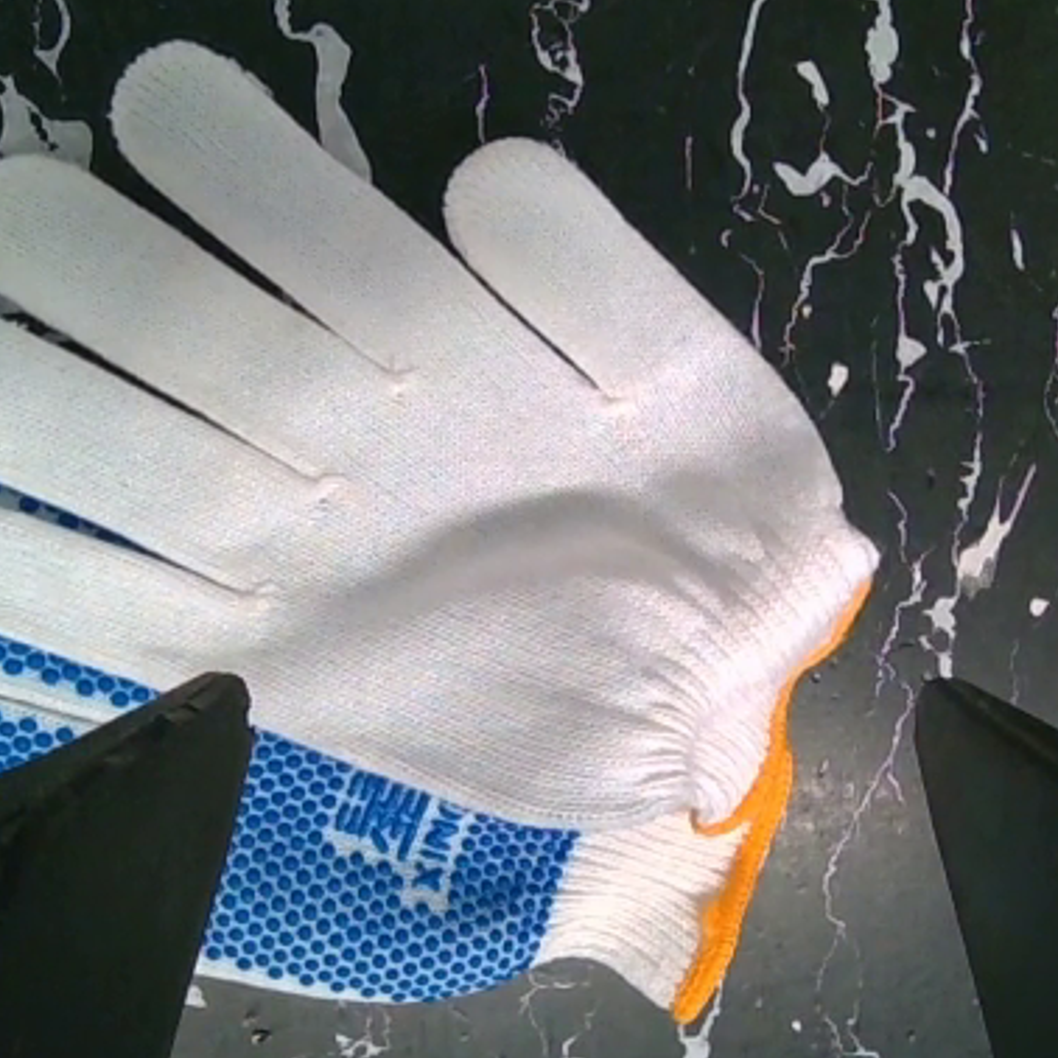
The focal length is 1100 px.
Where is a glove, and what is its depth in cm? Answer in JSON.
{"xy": [505, 527], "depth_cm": 23.4}
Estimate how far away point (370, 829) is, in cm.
24.8
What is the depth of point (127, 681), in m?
0.222
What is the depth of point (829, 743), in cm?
28.7
